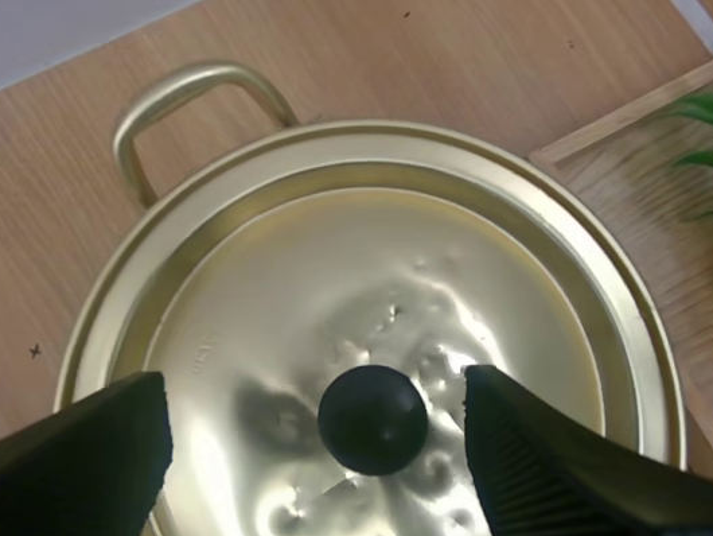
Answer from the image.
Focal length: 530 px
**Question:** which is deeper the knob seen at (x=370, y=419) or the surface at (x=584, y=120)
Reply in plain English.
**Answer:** Ranking the knob seen at (x=370, y=419) and the surface at (x=584, y=120) by depth, the farther comes out as the surface at (x=584, y=120).

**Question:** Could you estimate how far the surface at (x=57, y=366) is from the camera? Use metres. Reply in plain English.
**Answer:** The camera sees the surface at (x=57, y=366) at a depth of 0.218 m.

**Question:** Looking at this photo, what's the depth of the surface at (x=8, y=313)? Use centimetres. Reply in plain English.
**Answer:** Along the camera's viewing axis, the surface at (x=8, y=313) is 22.3 cm out.

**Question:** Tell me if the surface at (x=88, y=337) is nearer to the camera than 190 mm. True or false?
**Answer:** true

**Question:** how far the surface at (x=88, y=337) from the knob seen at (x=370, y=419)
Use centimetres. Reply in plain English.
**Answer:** As the crow flies, the surface at (x=88, y=337) to the knob seen at (x=370, y=419) is 8.5 cm.

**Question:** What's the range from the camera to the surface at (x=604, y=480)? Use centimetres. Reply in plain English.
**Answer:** Seen from the camera, the surface at (x=604, y=480) lies at a depth of 6.3 cm.

